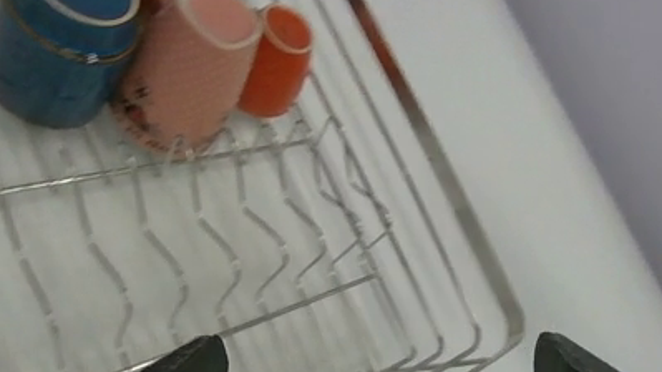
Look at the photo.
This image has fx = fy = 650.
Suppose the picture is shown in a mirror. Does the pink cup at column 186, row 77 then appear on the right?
yes
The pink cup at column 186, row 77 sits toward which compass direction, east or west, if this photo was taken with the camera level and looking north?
west
